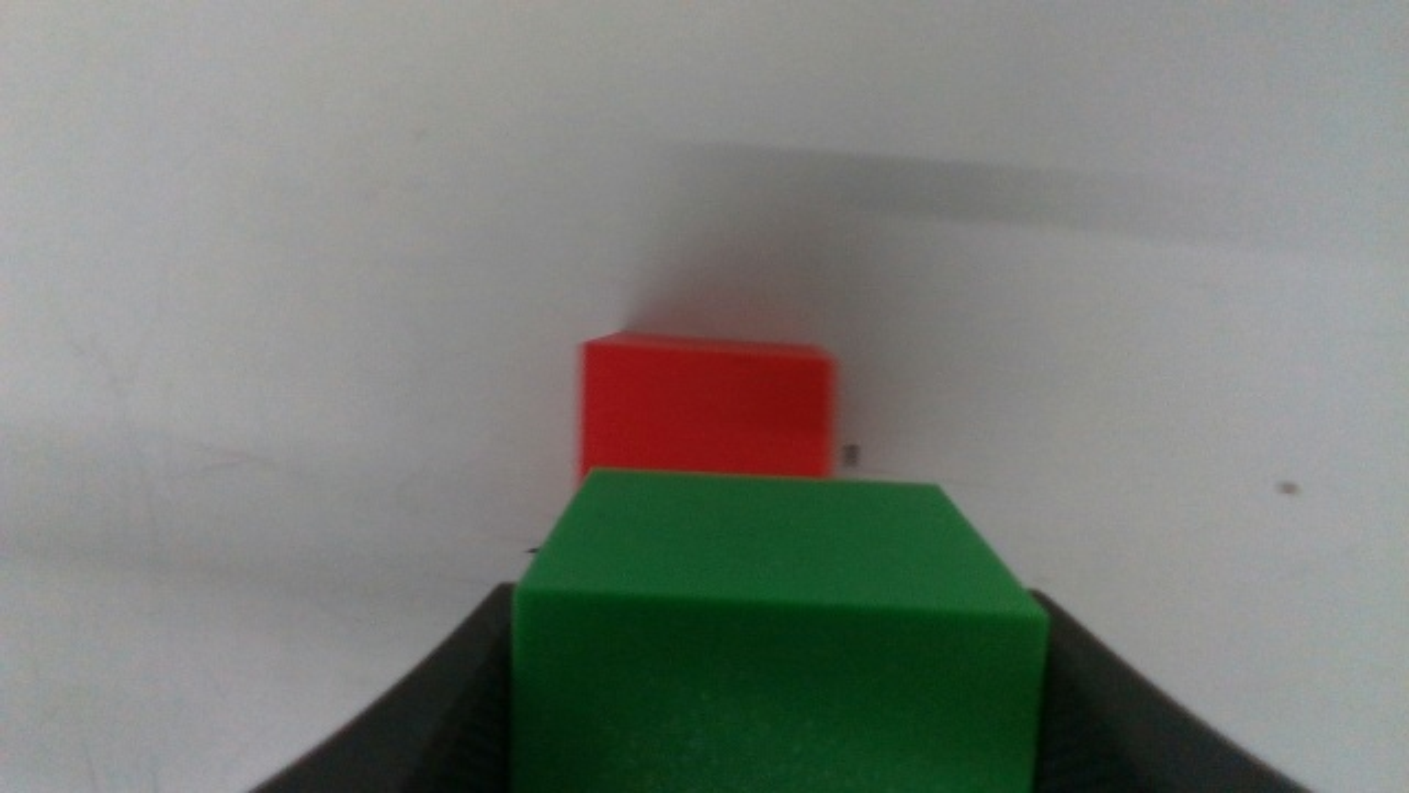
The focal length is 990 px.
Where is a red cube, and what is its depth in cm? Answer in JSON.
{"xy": [710, 408], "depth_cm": 19.0}
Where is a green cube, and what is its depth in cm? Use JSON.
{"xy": [769, 628], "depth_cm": 9.7}
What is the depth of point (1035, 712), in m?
0.10
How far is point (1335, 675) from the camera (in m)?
0.24
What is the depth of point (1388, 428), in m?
0.24
